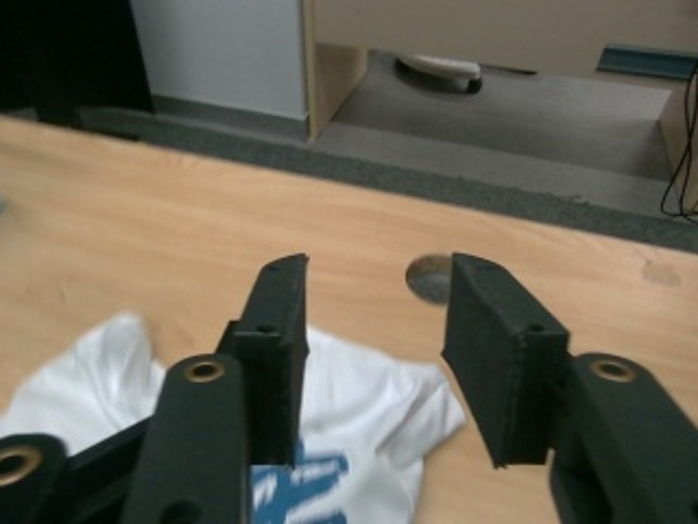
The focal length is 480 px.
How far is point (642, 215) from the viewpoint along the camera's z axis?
123.5 centimetres

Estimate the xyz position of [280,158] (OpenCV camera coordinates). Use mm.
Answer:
(-208, -313, 1428)

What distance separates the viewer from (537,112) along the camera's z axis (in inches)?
63.95

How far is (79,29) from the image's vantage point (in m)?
1.355

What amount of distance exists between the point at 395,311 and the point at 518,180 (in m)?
1.159

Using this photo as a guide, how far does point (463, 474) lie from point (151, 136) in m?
1.545

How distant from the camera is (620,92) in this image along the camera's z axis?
173.1 centimetres

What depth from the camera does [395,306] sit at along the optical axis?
1.011 ft

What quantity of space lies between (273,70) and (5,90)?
771 millimetres

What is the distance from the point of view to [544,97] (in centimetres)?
170.2

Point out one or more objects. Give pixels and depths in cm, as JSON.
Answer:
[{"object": "shirt", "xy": [356, 411], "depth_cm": 25.5}]

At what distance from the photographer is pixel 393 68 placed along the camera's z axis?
1.876 meters

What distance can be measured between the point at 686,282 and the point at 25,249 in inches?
18.50

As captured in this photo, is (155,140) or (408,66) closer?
(155,140)

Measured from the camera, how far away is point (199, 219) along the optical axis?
37.0cm

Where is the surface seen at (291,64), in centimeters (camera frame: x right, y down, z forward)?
(-16.8, -57.4, 137.0)

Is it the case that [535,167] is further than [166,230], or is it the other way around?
[535,167]

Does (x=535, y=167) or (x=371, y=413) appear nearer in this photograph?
(x=371, y=413)
